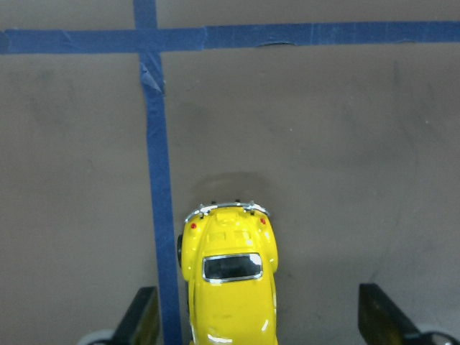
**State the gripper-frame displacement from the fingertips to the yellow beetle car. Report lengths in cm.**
1.4 to the left, then 2.4 up, then 0.8 back

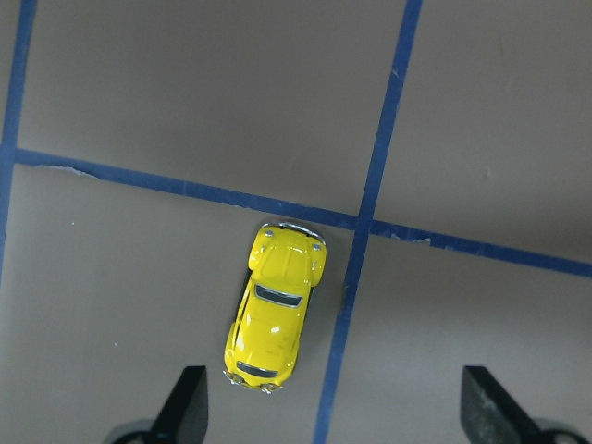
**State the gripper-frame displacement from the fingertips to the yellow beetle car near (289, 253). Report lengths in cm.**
1.8 to the left, then 2.9 up, then 9.7 forward

